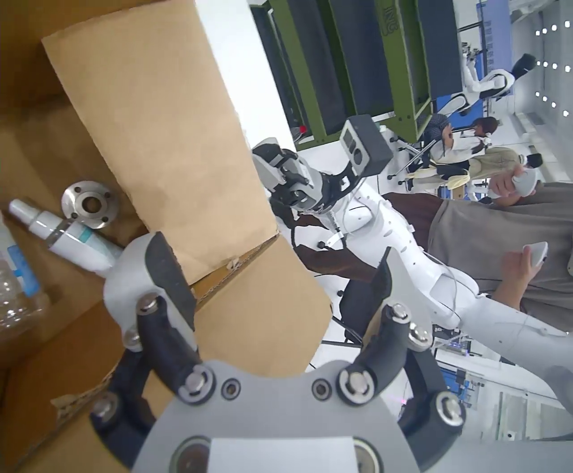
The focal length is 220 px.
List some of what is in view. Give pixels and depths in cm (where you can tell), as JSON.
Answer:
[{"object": "metal flange", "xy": [91, 204], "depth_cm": 23.8}, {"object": "clear plastic bottle", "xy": [17, 287]}, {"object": "white tube", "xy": [67, 233], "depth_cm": 20.4}]

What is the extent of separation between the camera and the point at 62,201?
0.217 m

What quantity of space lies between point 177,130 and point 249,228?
11.3 cm

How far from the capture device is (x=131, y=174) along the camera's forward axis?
17.0cm

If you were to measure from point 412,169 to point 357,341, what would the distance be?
9.253 feet

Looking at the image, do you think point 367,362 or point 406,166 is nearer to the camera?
point 367,362

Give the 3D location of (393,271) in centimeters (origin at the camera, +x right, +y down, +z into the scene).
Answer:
(5.7, 1.6, 10.6)

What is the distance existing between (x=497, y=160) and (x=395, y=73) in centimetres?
321.5

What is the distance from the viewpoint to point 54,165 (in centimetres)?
21.6

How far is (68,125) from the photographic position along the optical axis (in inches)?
8.64

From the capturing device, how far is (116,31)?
0.138 meters

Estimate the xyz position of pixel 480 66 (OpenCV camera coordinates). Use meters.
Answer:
(2.872, -2.458, 2.705)

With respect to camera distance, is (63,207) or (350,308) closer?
(63,207)

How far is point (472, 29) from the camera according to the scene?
247.4 centimetres

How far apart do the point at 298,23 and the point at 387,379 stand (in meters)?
1.147

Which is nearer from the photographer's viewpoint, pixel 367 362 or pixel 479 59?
pixel 367 362

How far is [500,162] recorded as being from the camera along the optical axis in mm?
2554

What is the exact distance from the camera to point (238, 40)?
0.384m
